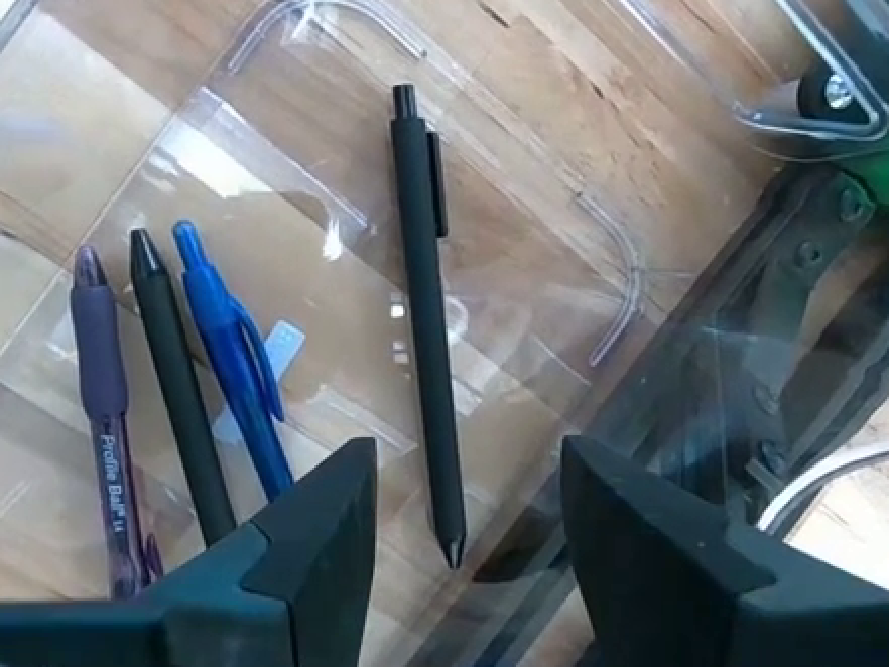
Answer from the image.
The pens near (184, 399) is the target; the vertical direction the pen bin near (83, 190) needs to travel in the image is down.
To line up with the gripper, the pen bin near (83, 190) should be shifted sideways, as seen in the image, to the right.
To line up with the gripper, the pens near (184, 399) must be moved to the right in this image.
